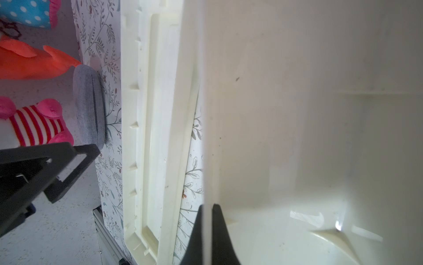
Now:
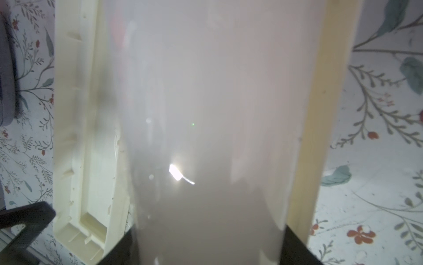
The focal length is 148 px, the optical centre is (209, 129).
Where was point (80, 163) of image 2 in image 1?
[140, 187]
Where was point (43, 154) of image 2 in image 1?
[120, 172]
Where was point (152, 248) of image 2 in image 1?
moved
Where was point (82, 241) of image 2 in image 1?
[142, 252]
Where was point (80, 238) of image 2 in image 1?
[141, 249]
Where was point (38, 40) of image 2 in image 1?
[116, 88]
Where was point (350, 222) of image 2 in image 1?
out of view
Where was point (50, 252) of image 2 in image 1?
[125, 249]
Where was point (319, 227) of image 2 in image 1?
out of view
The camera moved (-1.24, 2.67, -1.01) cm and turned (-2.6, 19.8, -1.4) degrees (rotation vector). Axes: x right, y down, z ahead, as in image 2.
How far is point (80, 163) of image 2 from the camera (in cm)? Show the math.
Same point in image 1: (140, 187)
Lens distortion: small, but non-square pixels can throw off triangulation
Estimated depth ≈ 19.2 cm
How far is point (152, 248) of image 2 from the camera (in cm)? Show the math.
Same point in image 1: it moved, so can't triangulate
Estimated depth ≈ 6.4 cm
